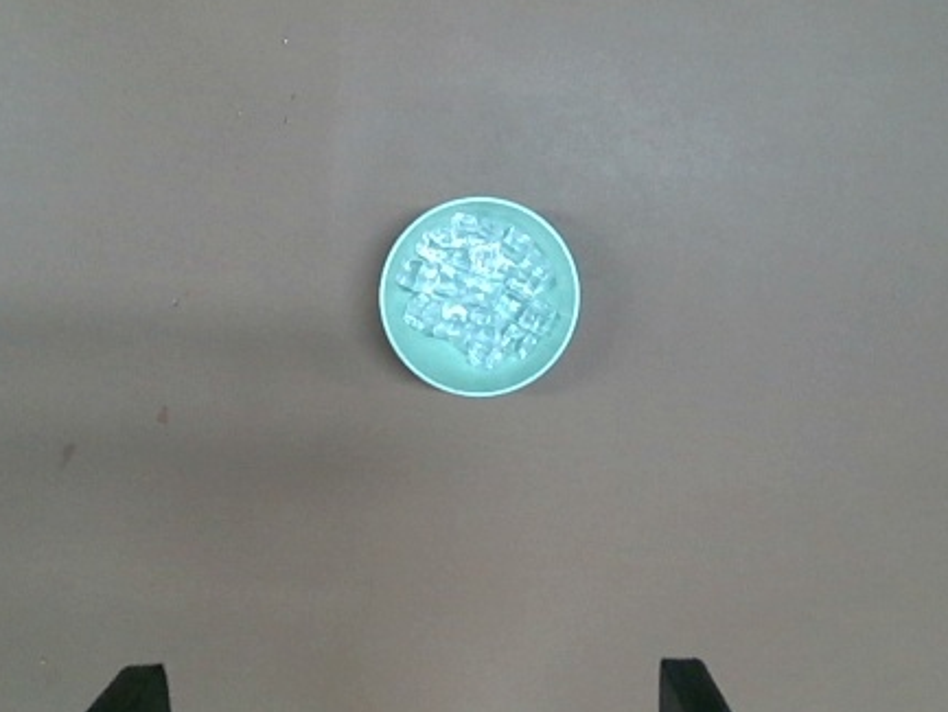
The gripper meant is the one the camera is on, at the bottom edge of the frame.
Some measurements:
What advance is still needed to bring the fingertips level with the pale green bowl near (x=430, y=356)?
It's 43.5 centimeters.
